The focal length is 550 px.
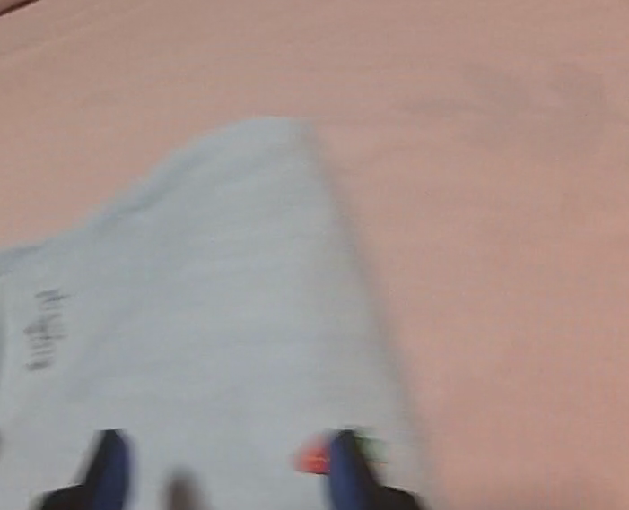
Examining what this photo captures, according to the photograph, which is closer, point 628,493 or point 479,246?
point 628,493

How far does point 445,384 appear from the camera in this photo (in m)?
0.180

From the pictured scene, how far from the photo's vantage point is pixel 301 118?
0.960ft

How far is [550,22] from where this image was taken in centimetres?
30.8

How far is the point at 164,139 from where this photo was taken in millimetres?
311

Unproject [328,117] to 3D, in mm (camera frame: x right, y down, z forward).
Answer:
(9, -73, 289)

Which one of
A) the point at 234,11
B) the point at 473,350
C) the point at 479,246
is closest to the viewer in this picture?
the point at 473,350

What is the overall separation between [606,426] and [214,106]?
0.875 ft

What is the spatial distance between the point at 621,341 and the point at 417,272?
0.272 feet

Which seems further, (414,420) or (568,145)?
(568,145)

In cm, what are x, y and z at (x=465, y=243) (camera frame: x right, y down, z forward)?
(6.0, -0.5, 21.7)

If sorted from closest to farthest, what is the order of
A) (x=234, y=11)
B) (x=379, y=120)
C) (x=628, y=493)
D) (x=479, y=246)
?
1. (x=628, y=493)
2. (x=479, y=246)
3. (x=379, y=120)
4. (x=234, y=11)

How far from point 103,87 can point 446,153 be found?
0.863ft

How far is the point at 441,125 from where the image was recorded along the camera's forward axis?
0.870 ft

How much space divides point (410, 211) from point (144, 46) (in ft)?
0.955

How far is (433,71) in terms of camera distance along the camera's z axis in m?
0.296

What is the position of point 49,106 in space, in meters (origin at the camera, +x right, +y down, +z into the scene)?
(-0.202, -0.121, 0.389)

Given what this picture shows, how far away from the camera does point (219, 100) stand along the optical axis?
325mm

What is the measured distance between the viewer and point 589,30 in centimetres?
29.9

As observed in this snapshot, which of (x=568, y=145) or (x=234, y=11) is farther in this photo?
(x=234, y=11)

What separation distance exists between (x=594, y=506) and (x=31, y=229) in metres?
0.300

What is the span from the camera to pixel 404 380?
0.603ft

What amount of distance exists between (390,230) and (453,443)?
3.71 inches
